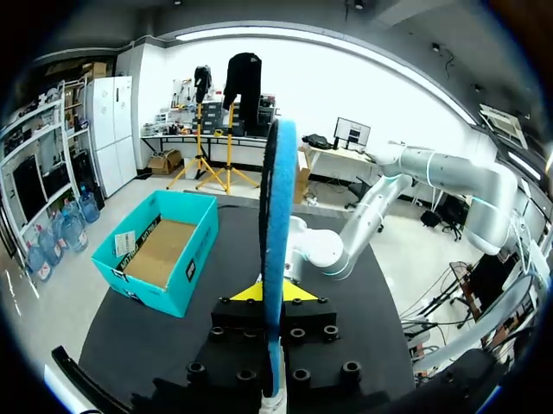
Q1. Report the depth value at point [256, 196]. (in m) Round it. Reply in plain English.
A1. Maybe 2.5 metres.

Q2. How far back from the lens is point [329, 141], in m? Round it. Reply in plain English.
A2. I'd estimate 2.8 metres.

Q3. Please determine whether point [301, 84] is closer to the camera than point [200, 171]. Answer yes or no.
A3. Yes

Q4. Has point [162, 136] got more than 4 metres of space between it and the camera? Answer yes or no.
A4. No

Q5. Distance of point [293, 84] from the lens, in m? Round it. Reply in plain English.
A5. It's about 2.4 metres away.

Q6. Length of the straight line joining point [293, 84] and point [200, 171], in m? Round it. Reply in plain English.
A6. 2.1 metres

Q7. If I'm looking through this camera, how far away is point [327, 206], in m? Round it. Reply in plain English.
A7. Its depth is about 2.6 metres.

